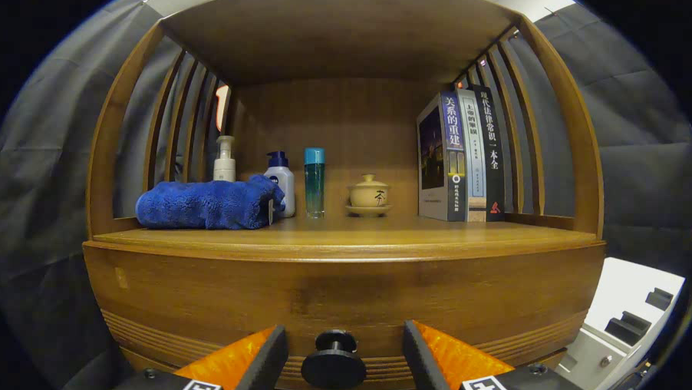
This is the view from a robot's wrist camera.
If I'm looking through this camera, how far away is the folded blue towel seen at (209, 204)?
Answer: About 236 millimetres
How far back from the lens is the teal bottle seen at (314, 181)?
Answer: About 458 millimetres
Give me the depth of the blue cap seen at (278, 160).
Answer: About 459 millimetres
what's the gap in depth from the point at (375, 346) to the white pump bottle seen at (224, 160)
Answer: About 298 millimetres
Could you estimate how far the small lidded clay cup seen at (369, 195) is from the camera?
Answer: About 447 millimetres
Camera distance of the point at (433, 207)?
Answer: About 423 millimetres
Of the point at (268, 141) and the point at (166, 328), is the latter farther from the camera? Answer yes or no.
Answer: No
